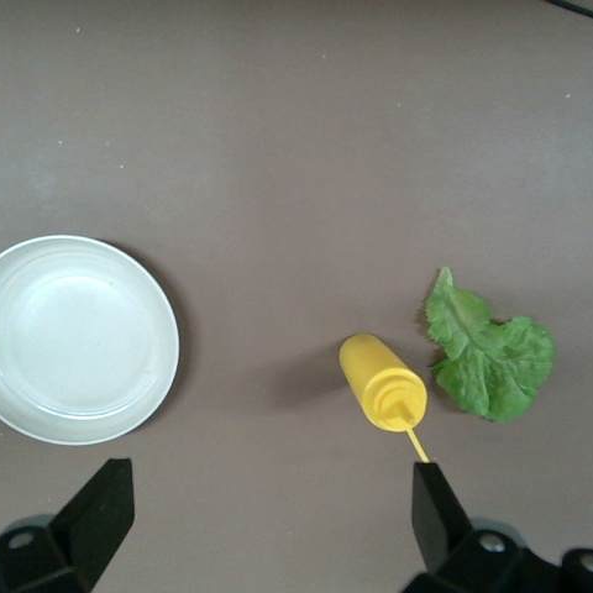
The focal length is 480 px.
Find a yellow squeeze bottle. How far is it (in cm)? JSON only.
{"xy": [388, 392], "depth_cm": 33.7}
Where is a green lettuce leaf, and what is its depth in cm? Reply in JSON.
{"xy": [493, 371], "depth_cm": 48.1}
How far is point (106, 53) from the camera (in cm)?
42.9
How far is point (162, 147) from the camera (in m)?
0.443
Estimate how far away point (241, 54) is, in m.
0.435
